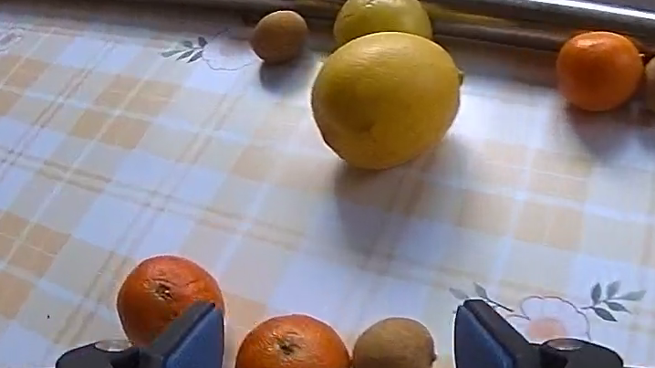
Viewing this photo on a small screen that starts at the top and scrolls down, which of the lemon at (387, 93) or the brown fruit at (397, 349) comes into view last?
Options: the brown fruit | the lemon
Answer: the brown fruit
Which of the brown fruit at (397, 349) or the lemon could be photographed in full against the smaller backdrop?
Options: the lemon | the brown fruit
Answer: the brown fruit
Held at the same distance in front of a wrist camera, which would block more of the view, the lemon or the brown fruit at (397, 349)?
Options: the lemon | the brown fruit
Answer: the lemon
